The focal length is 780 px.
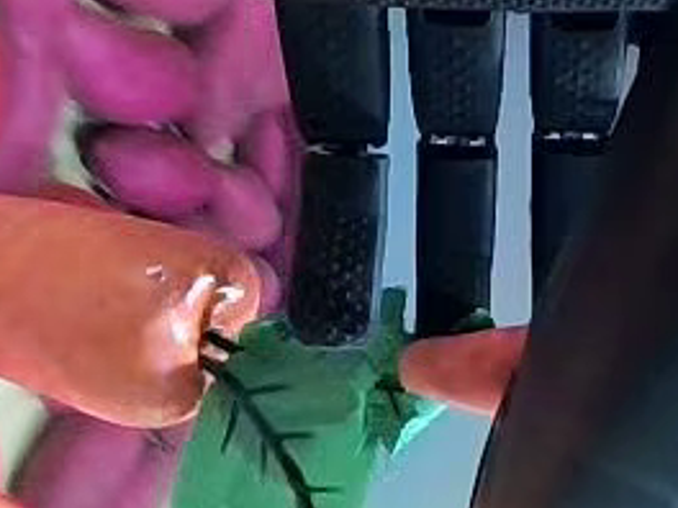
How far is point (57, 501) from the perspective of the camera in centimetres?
45.6

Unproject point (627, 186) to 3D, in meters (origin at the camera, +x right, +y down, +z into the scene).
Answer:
(0.022, -0.005, 0.057)

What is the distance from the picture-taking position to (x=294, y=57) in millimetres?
139

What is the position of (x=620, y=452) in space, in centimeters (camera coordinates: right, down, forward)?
(2.4, 1.8, 6.5)

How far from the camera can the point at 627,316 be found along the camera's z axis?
5.9 centimetres

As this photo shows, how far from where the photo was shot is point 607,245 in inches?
2.36

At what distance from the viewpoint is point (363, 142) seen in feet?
0.482

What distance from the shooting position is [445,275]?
0.156 m

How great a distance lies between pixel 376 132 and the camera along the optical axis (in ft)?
0.479

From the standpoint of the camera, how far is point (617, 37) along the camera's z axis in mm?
134

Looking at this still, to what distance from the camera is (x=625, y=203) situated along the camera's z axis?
5.7cm
